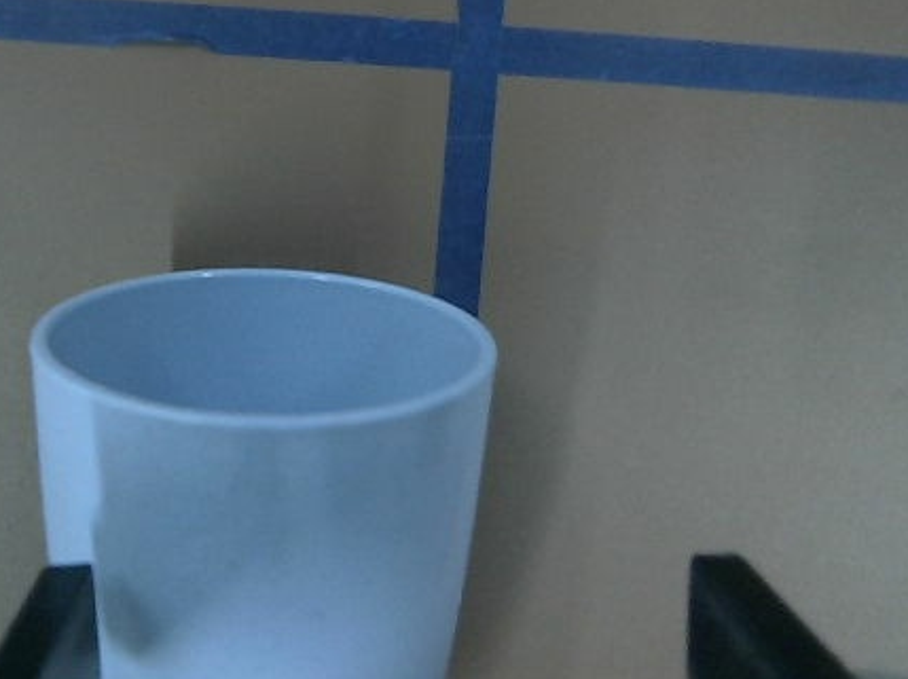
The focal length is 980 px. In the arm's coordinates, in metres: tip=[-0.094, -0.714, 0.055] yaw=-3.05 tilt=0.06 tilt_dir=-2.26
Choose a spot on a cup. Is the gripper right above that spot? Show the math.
Cup: at (259, 432)
Spot straight below the gripper: (386, 583)
Gap right in the image ≈ -0.020 m
Gap up in the image ≈ 0.032 m
Image right, in the arm's axes = (cos(yaw), sin(yaw)) = (cos(-3.05), sin(-3.05)) = (-0.996, -0.091)
Image up, in the arm's axes = (-sin(yaw), cos(yaw)) = (0.091, -0.996)
Move = gap right × image right + gap up × image up = -0.020 × (-0.996, -0.091) + 0.032 × (0.091, -0.996) = (0.023, -0.030) m
Target = tip + move = (-0.094, -0.714) + (0.023, -0.030) = (-0.071, -0.744) m
Length of the move = √(0.023² + (-0.030)²) = 0.038 m
Lined up (within 0.02 m)? 0.038 ≥ 0.02, so no
